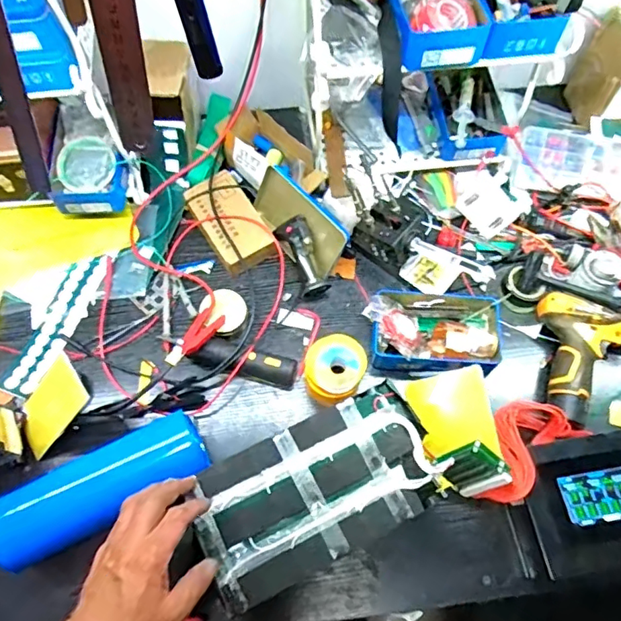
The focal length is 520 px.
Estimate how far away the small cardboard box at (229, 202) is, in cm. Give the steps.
Edges: (203, 181), (257, 263)
Actual size ≈ 14.9 cm
Apparent size = √((257 − 203)² + (263 − 181)²) = 98 px
Distance from the camera = focal length × actual size ÷ apparent size = 520 × 14.9 ÷ 98 = 79.1 cm
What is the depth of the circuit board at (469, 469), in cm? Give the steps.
Edges: (438, 487), (506, 463)
Actual size ≈ 7.8 cm
Apparent size = √((506 − 438)² + (487 − 463)²) = 72 px
Distance from the camera = focal length × actual size ÷ apparent size = 520 × 7.8 ÷ 72 = 56.3 cm
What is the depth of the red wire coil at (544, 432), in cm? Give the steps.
Edges: (475, 497), (562, 411)
Actual size ≈ 14.8 cm
Apparent size = √((562 − 475)² + (497 − 411)²) = 122 px
Distance from the camera = focal length × actual size ÷ apparent size = 520 × 14.8 ÷ 122 = 63.1 cm
